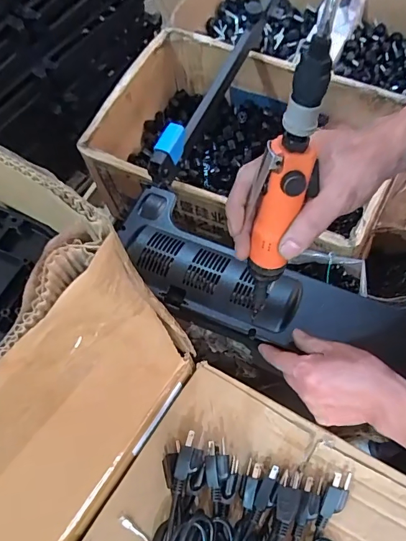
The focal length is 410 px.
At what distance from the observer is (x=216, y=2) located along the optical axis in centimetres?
115.4

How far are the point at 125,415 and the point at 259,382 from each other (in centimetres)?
21.3

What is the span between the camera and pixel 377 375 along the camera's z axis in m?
0.402

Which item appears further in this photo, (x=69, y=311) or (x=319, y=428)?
(x=319, y=428)

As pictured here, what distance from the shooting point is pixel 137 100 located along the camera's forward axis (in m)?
0.926

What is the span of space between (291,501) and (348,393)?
130 mm

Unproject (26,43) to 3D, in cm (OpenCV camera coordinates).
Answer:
(-52.8, -65.0, 154.8)

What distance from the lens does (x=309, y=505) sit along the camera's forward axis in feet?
1.281

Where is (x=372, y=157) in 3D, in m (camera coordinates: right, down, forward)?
(0.146, -0.087, 0.358)

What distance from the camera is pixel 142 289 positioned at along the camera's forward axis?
0.323m

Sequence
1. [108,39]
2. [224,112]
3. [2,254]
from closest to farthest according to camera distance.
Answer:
[2,254] < [224,112] < [108,39]

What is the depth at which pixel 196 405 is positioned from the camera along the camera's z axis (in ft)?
1.565

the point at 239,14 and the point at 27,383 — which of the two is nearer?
the point at 27,383

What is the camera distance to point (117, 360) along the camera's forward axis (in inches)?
13.39

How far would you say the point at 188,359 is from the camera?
0.482 metres

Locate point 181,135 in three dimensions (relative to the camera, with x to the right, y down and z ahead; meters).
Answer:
(-0.024, -0.186, 0.696)

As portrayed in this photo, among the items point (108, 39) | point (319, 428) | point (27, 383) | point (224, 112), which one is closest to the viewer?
point (27, 383)

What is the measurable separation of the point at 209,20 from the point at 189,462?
107.8cm

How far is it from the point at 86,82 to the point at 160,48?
2.737 feet

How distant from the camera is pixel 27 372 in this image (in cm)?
24.6

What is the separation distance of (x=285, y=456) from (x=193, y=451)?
115 millimetres

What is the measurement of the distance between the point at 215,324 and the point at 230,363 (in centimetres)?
6.2

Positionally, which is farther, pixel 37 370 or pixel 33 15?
pixel 33 15
